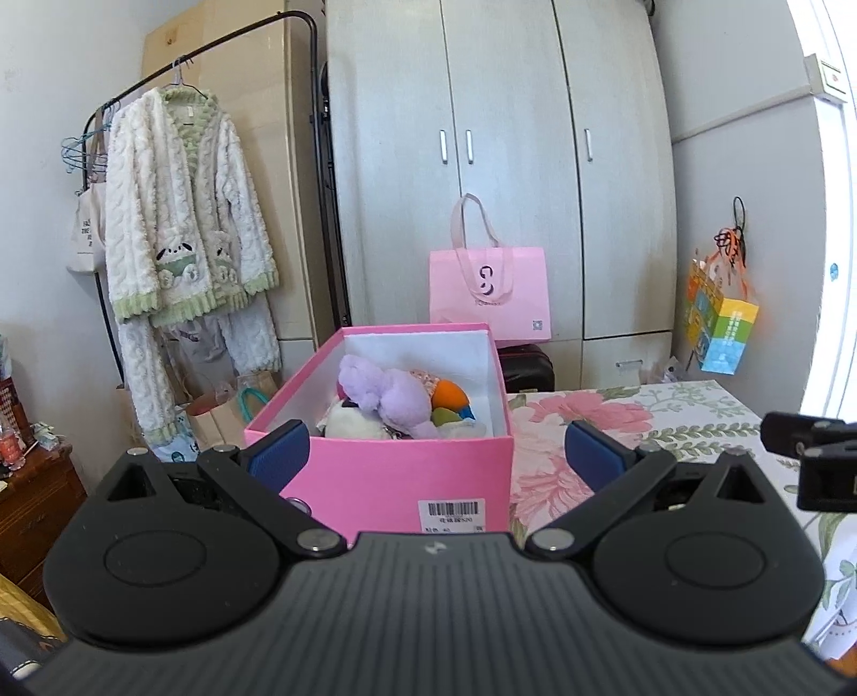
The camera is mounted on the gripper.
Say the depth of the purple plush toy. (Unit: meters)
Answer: 0.377 m
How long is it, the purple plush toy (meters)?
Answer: 0.100 m
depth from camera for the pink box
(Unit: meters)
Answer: 0.276 m
